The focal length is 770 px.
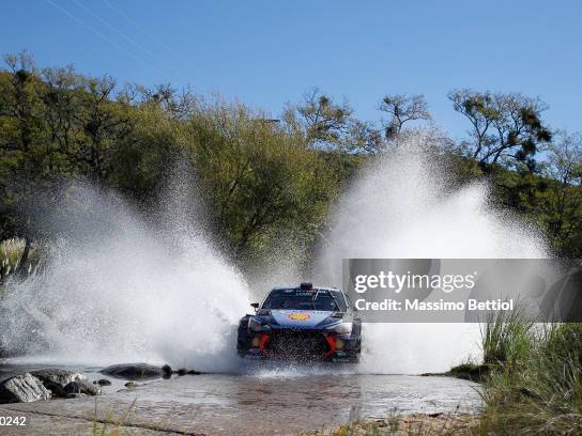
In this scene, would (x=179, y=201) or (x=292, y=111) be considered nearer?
(x=179, y=201)

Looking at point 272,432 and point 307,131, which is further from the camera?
point 307,131

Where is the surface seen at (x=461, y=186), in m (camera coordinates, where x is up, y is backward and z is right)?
(2.29, -56.00, 12.35)

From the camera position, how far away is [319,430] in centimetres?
767

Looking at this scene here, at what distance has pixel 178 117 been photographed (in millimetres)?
45032

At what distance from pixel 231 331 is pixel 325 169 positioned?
2936 centimetres

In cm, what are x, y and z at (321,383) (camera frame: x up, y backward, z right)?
(-254, -1189, 47)

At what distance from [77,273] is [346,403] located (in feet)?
64.7

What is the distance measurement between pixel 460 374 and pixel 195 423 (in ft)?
21.2

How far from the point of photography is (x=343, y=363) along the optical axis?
44.8 ft

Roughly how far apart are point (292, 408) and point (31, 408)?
9.97 ft

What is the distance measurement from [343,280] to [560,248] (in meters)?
24.4

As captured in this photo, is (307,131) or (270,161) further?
(307,131)

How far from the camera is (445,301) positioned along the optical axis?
19.9 metres

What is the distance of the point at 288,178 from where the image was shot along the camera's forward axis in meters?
39.3

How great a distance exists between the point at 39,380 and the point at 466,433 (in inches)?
314

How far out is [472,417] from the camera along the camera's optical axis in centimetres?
754

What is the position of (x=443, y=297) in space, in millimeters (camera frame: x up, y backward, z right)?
(-2090, -20274, 3997)

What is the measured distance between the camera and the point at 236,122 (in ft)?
136

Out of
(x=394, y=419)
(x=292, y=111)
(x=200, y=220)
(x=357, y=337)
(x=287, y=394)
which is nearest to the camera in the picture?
(x=394, y=419)

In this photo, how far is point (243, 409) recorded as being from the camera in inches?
360

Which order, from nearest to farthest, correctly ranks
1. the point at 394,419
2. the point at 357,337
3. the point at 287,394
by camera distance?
the point at 394,419, the point at 287,394, the point at 357,337

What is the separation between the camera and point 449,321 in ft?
58.5
